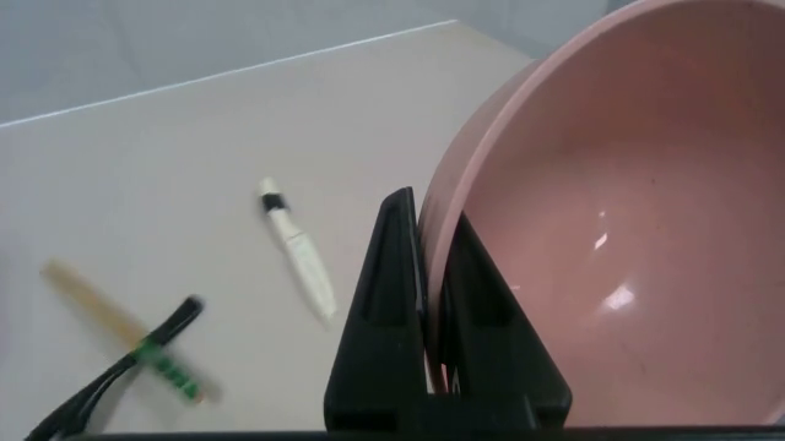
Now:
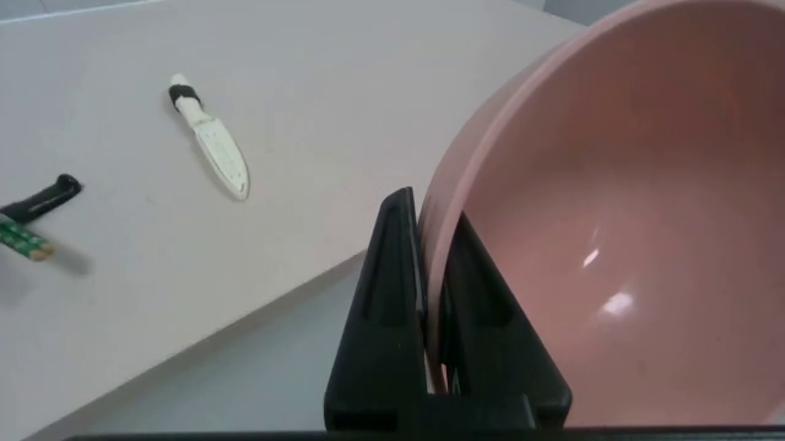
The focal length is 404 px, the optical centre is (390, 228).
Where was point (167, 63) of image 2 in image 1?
[253, 152]
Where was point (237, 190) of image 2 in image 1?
[329, 318]
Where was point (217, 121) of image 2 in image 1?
[306, 237]
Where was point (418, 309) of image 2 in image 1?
on the gripper
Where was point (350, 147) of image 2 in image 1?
hidden
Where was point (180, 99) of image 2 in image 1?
[273, 211]
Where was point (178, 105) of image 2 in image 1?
[271, 216]
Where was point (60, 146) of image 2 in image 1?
[180, 257]
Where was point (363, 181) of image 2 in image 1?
hidden
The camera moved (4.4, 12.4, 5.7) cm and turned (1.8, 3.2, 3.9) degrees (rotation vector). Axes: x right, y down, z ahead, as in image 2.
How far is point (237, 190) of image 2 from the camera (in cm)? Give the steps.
In image 1: (329, 318)
Lens distortion: small
With the camera's turn undone = (329, 318) rotated by (-1.8, -3.2, -3.9) degrees = (312, 337)
Shift in y = 337 - 190 = 147 px
Pixels from centre = 337 - 228 = 109 px
Depth = (focal length * move down - pixels from centre * move ahead) / shift = (404 * 12.4 - 109 * 5.7) / 147 = (5009.6 - 621.3) / 147 = 4388.3 / 147 = 29.9 cm
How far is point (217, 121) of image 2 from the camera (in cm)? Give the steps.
In image 1: (306, 237)
Lens distortion: small
With the camera's turn undone = (306, 237) rotated by (-1.8, -3.2, -3.9) degrees = (283, 256)
Shift in y = 256 - 121 = 135 px
Pixels from centre = 256 - 228 = 28 px
Depth = (focal length * move down - pixels from centre * move ahead) / shift = (404 * 12.4 - 28 * 5.7) / 135 = (5009.6 - 159.6) / 135 = 4850 / 135 = 35.9 cm
